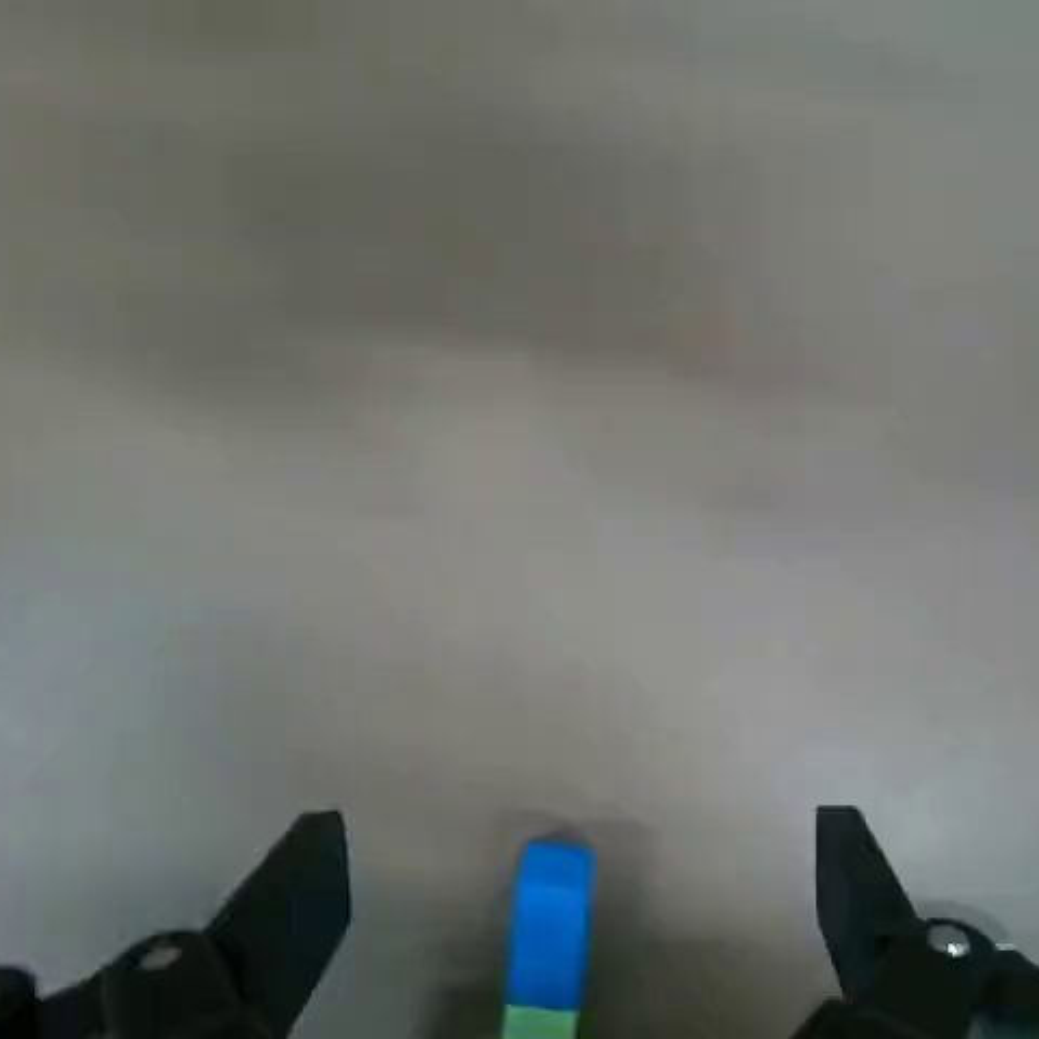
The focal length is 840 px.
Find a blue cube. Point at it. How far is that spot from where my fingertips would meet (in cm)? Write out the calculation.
Where the fingertips would meet: at (588, 816), depth ≈ 15.6 cm
Blue cube: at (550, 905), depth ≈ 21.0 cm
Ahead = object depth − fingertip depth = 21.0 − 15.6 = 5.4 cm
Right of the fingertips ≈ -1.3 cm
Down from the fingertips ≈ 4.2 cm
Distance = √(ahead² + right² + down²) = √(5.4² + (-1.3)² + 4.2²) = 7.0 cm
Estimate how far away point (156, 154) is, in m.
0.200
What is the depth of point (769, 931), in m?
0.243
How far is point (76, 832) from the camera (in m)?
0.235
